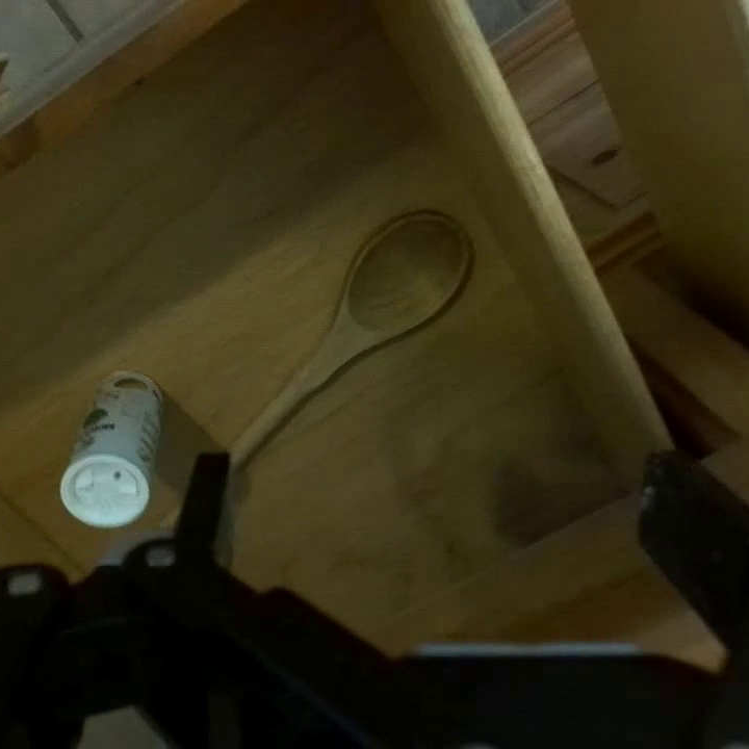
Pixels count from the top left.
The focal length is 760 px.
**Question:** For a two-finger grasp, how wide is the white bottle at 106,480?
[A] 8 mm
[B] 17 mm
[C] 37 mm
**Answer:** [C] 37 mm

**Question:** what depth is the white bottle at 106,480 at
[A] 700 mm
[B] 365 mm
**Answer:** [B] 365 mm

